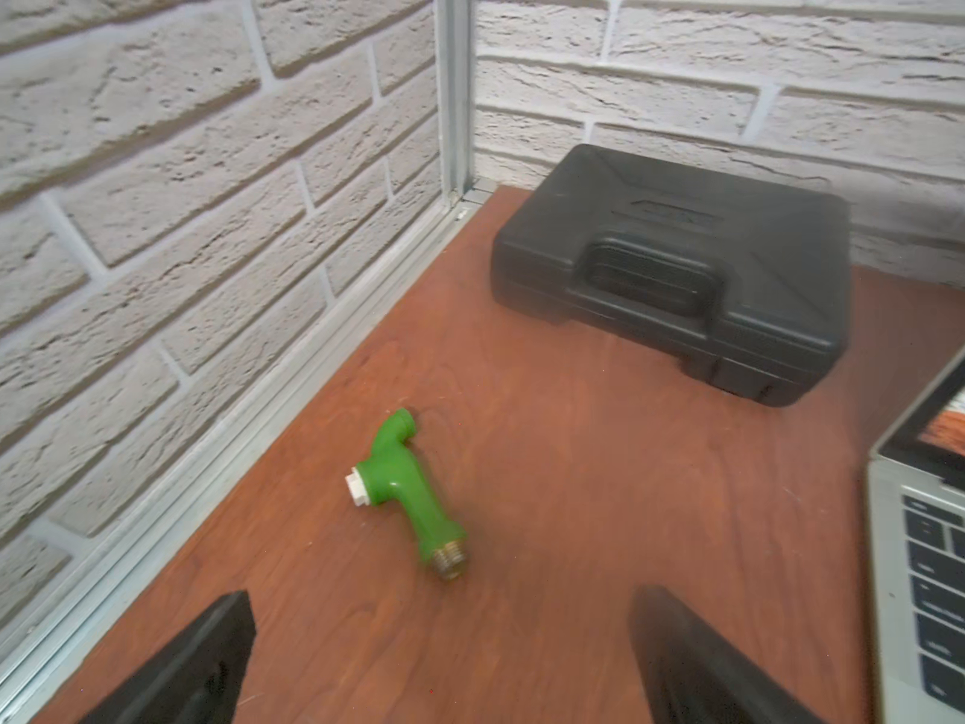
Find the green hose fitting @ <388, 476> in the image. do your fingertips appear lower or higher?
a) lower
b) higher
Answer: a
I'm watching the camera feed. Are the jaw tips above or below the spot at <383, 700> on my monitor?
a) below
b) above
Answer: b
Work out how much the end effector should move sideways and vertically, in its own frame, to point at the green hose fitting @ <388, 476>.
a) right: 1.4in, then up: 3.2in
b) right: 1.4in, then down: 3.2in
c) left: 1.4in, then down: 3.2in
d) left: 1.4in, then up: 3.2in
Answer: c
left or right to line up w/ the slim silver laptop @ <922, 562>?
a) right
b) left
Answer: a
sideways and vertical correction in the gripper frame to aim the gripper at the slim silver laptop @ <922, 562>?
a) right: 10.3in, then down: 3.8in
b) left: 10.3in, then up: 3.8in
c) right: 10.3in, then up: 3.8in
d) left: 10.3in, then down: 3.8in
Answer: a
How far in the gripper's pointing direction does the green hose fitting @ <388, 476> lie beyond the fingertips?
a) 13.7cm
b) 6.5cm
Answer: a
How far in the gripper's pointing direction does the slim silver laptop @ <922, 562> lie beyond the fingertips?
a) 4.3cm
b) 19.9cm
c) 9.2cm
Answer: c
